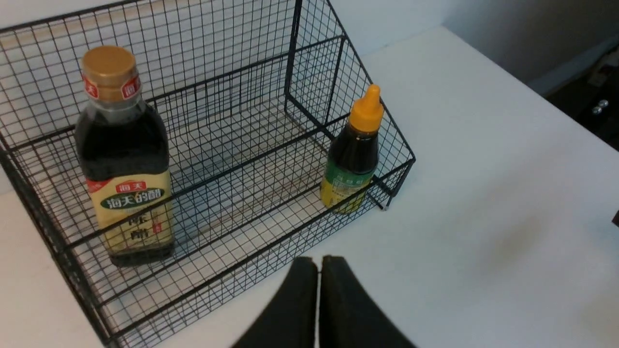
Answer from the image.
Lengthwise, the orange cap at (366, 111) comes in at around 47 mm.
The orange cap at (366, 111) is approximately 30 mm in width.
